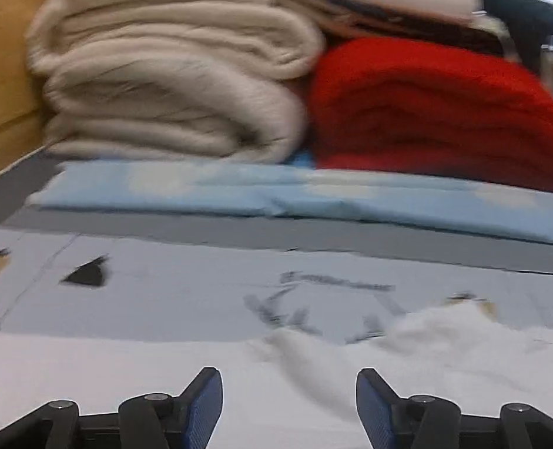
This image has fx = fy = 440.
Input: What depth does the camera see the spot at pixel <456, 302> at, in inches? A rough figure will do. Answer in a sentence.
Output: The spot at pixel <456, 302> has a depth from the camera of 17 inches.
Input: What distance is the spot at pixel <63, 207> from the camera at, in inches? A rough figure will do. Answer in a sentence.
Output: The camera sees the spot at pixel <63, 207> at a depth of 25 inches.
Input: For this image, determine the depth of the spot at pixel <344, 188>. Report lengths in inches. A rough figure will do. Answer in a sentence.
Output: The estimated depth of the spot at pixel <344, 188> from the camera is 26 inches.
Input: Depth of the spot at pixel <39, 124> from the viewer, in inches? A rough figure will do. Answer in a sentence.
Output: In this image, the depth of the spot at pixel <39, 124> is roughly 35 inches.
